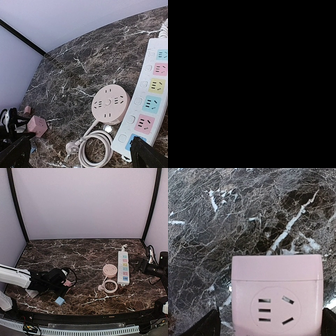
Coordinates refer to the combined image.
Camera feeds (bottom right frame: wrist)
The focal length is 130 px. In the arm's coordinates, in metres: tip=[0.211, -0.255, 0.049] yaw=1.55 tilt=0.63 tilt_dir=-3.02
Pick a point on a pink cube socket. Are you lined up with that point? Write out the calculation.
Pink cube socket: at (276, 297)
Going straight down, the gripper lands at: (271, 317)
Error right in the picture ~ 0.005 m
Error up in the picture ~ 0.019 m
Picture right, in the arm's axes = (cos(yaw), sin(yaw)) = (cos(1.55), sin(1.55)) = (0.021, 1.000)
Picture up, in the arm's axes = (-sin(yaw), cos(yaw)) = (-1.000, 0.021)
Move = error right * picture right + error up * picture up = 0.005 * (0.021, 1.000) + 0.019 * (-1.000, 0.021) = (-0.019, 0.005) m
Target = tip + move = (0.211, -0.255) + (-0.019, 0.005) = (0.192, -0.250) m
Length of the move = sqrt((-0.019)**2 + 0.005**2) = 0.01965 m
Lined up (within 0.02 m)? 0.01965 < 0.02, so yes
